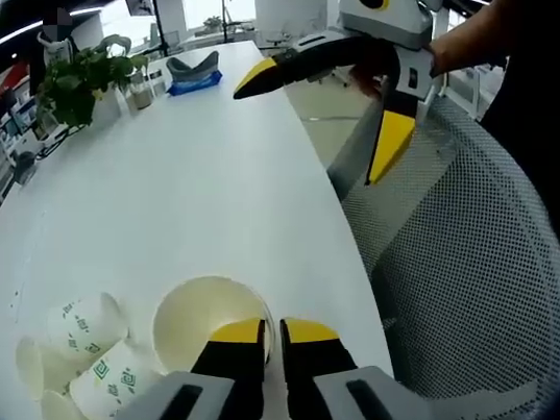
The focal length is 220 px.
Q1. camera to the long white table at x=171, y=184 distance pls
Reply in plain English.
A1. In this image, the depth of the long white table at x=171, y=184 is roughly 30.7 cm.

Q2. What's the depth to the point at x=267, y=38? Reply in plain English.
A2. The point at x=267, y=38 is at a depth of 389.8 cm.

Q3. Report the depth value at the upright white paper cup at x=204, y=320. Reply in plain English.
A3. In this image, the depth of the upright white paper cup at x=204, y=320 is roughly 12.4 cm.

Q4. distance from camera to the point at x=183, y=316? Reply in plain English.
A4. The image puts the point at x=183, y=316 at a depth of 11.4 cm.

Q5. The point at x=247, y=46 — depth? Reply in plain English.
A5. The camera is separated from the point at x=247, y=46 by 112.7 cm.

